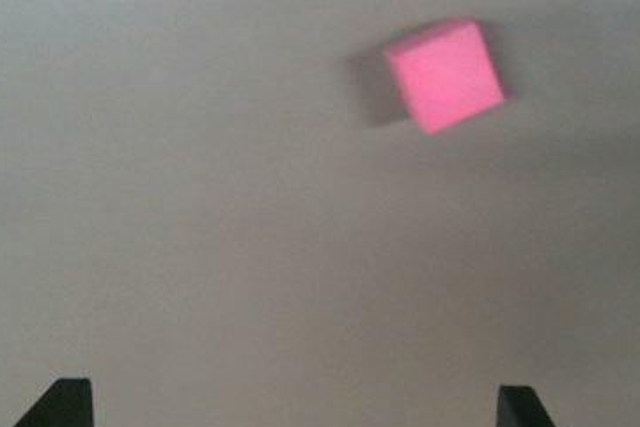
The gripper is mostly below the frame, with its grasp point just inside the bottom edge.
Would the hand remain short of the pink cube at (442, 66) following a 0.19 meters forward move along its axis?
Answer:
yes
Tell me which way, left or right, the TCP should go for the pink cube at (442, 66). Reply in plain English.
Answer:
Aligning the TCP with the pink cube at (442, 66) requires a shift to the right.
